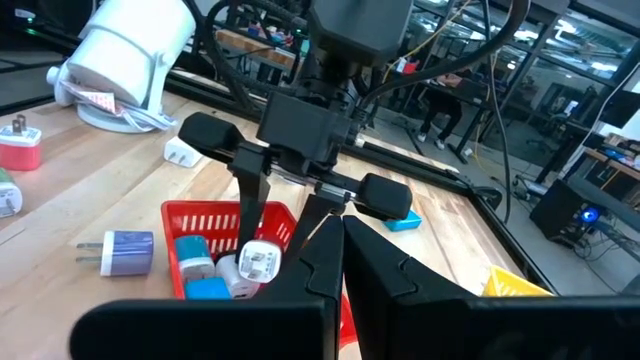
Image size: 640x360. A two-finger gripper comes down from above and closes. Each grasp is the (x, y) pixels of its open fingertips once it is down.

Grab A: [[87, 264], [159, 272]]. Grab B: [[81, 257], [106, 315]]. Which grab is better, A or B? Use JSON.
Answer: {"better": "A", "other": "slips"}

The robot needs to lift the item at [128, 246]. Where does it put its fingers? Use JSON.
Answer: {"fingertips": [[95, 250], [155, 276]]}

